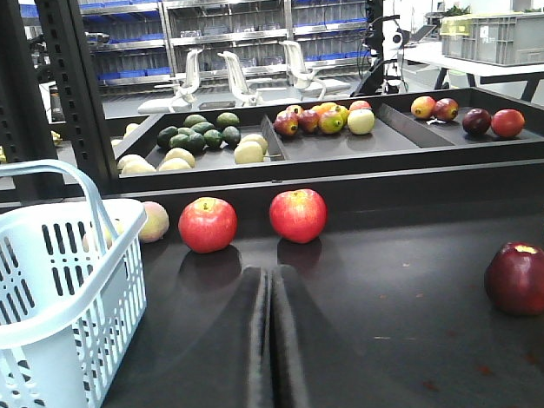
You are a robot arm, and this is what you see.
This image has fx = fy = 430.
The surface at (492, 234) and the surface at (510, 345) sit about 276 mm from each other.
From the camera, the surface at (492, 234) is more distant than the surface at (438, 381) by 271 mm.
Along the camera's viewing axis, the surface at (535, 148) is 919 mm out.
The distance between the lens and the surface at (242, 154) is 1052 mm.
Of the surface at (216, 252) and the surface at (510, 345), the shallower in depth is the surface at (510, 345).
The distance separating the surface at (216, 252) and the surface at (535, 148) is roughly 708 mm.
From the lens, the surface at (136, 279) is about 539 mm away.
